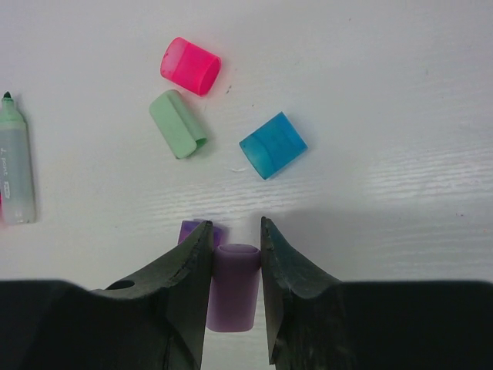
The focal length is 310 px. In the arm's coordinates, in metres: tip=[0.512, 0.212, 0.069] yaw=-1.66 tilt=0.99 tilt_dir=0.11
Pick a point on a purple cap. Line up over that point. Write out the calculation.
Purple cap: pixel (235, 261)
Going straight down, the gripper lands at: (256, 224)
Offset right in the picture: about 0.004 m
Offset up in the picture: about -0.015 m
Picture right, in the arm's axes = (cos(yaw), sin(yaw)) = (cos(-1.66), sin(-1.66)) = (-0.089, -0.996)
Picture up, in the arm's axes = (-sin(yaw), cos(yaw)) = (0.996, -0.089)
Move = offset right * picture right + offset up * picture up = 0.004 * (-0.089, -0.996) + (-0.015) * (0.996, -0.089) = (-0.015, -0.003) m
Goal = tip + move = (0.512, 0.212) + (-0.015, -0.003) = (0.497, 0.209) m
Length of the move = sqrt((-0.015)^2 + (-0.003)^2) = 0.015 m
Lined up already (within 0.02 m)? 0.015 < 0.02, so yes
